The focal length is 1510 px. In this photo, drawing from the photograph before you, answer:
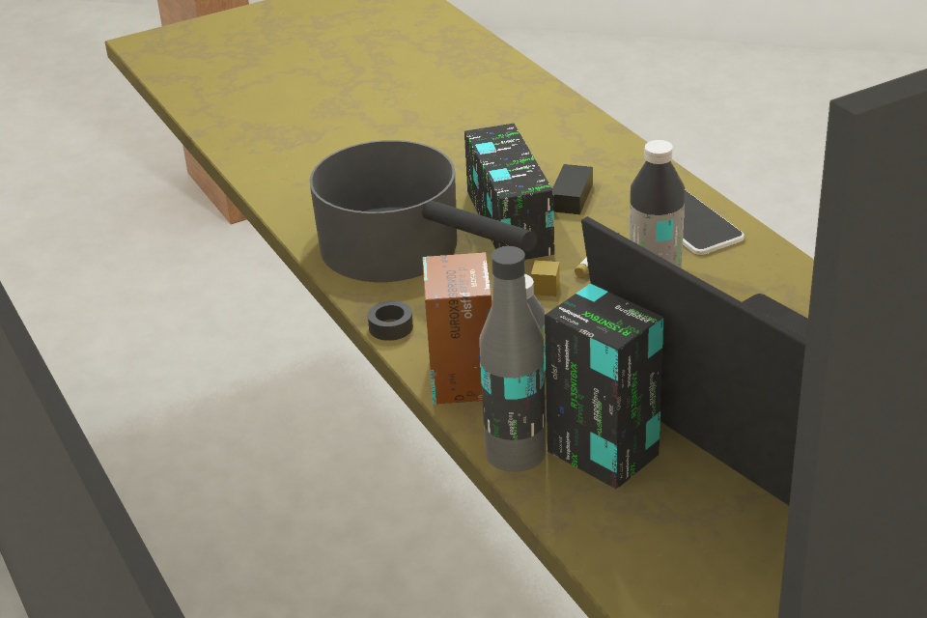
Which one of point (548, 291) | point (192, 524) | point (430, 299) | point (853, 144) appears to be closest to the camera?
point (853, 144)

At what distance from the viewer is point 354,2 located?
2412 mm

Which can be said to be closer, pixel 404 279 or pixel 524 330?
pixel 524 330

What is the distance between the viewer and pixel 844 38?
420.4 cm

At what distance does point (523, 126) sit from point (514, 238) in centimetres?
48.4

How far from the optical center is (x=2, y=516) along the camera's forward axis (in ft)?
7.678

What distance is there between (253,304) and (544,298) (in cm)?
171.2

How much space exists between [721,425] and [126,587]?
56.7 cm

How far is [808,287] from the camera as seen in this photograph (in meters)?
1.699

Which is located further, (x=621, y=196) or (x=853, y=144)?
(x=621, y=196)

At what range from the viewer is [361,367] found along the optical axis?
311.9 cm

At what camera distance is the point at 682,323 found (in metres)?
1.383

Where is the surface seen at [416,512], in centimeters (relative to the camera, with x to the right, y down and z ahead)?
(-8.5, 37.0, 275.1)

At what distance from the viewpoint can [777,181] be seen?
143.74 inches

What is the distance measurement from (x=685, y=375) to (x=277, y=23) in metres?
1.171

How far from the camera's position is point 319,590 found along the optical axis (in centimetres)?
260.1

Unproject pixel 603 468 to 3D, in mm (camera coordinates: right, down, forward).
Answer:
(133, 152, 1437)

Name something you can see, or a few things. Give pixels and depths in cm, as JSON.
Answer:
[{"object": "pot", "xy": [398, 231], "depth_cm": 171.0}]
